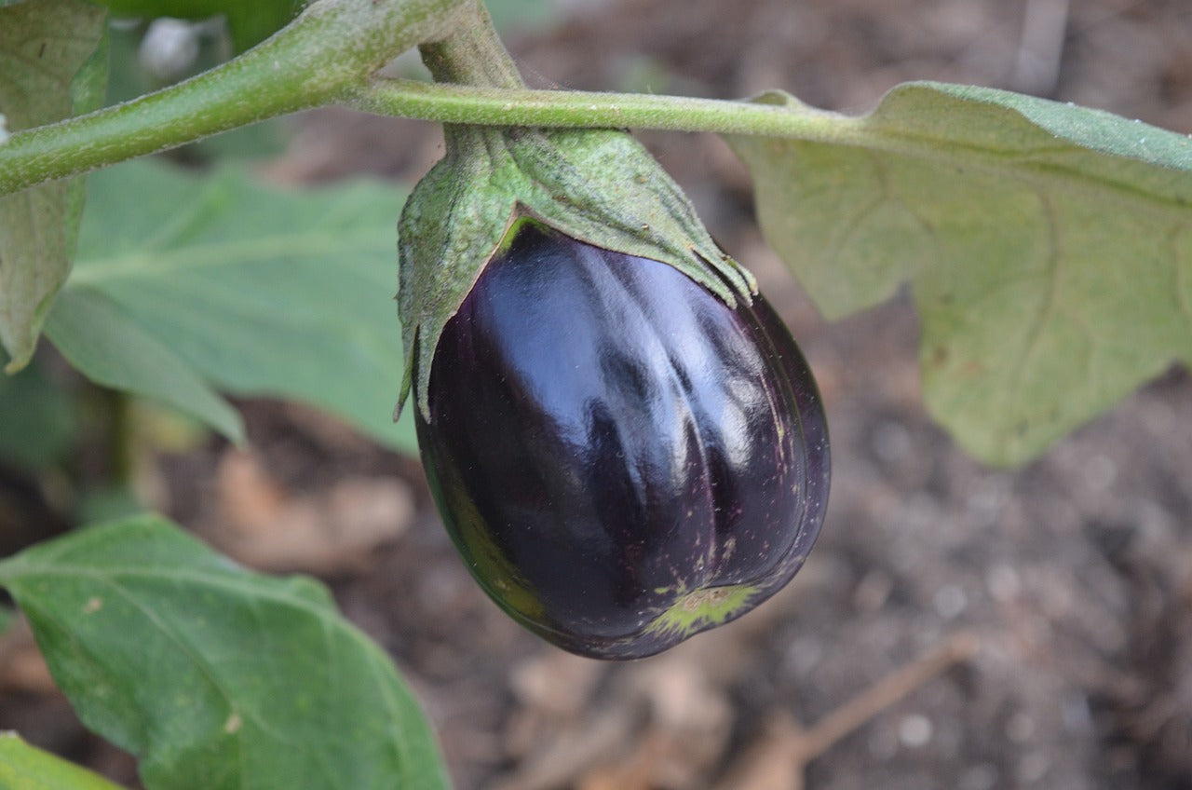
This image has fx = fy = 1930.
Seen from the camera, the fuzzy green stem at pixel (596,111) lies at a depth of 43.4 cm.
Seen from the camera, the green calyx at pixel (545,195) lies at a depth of 43.8 cm.
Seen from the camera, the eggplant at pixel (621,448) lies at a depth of 43.3 cm.
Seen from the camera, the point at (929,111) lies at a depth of 47.4 cm.
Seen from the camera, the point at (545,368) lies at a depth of 43.2 cm.
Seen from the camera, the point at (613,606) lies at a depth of 44.5 cm.
